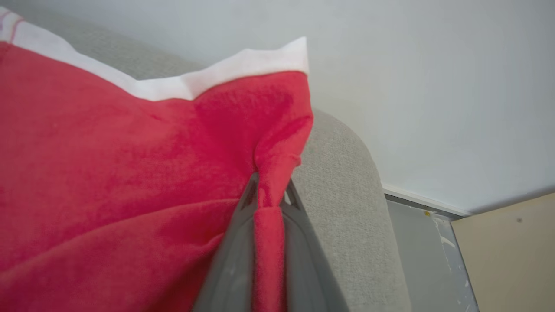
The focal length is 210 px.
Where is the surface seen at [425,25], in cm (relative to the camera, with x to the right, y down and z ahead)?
(20.3, -20.3, 28.1)

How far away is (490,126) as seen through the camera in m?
0.417

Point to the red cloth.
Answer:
[129,173]

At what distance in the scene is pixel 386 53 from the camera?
12.47 inches

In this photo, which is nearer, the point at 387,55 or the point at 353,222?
the point at 353,222

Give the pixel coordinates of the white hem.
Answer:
[243, 69]

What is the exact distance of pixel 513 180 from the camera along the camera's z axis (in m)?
0.547

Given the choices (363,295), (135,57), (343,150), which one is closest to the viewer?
(363,295)

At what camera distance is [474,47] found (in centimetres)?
29.9

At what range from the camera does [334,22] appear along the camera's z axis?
287 mm

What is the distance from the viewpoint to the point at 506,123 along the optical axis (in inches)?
15.99

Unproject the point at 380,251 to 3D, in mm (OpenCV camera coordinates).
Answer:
(99, 77, 204)

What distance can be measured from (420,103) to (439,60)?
8.1 cm

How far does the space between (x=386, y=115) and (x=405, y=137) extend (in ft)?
0.289

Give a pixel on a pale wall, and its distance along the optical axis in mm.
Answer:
[411, 86], 358 mm

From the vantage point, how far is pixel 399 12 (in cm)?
27.1

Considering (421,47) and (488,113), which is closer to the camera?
(421,47)

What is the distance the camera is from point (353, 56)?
0.323 m

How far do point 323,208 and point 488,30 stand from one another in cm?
35.4

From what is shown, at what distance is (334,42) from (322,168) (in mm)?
209
